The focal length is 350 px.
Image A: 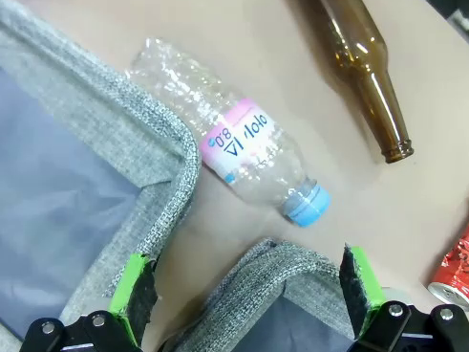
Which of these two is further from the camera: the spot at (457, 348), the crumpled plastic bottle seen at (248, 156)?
the crumpled plastic bottle seen at (248, 156)
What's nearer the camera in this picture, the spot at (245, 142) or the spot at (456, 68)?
the spot at (245, 142)
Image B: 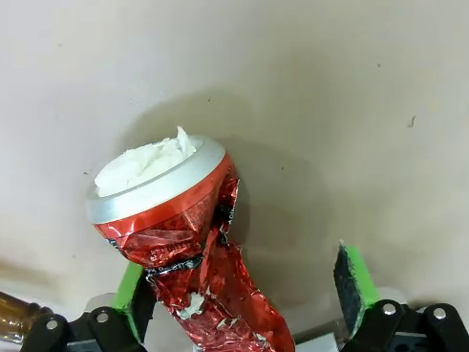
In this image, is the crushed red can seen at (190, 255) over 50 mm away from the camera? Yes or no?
yes
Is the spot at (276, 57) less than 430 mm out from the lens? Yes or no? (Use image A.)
yes
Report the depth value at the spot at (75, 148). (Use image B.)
136 mm
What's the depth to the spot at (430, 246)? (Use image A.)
288 mm
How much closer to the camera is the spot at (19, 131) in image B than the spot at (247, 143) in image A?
118 mm
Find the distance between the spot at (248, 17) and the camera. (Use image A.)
283 mm
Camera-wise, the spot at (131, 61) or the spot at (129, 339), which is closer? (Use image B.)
the spot at (129, 339)
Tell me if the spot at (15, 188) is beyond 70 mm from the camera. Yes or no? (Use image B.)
yes
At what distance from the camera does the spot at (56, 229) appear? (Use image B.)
157 mm
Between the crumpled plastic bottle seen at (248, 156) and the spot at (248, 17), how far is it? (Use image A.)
130 mm
